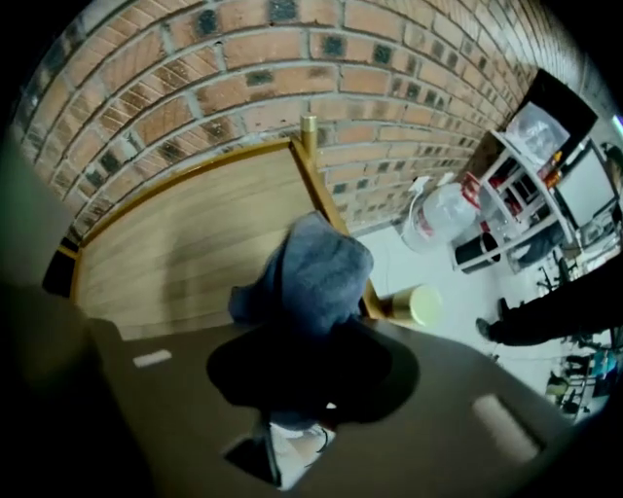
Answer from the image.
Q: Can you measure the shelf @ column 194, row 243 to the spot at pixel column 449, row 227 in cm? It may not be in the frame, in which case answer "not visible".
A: Somewhere around 85 centimetres.
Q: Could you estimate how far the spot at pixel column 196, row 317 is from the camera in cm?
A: 10 centimetres, roughly.
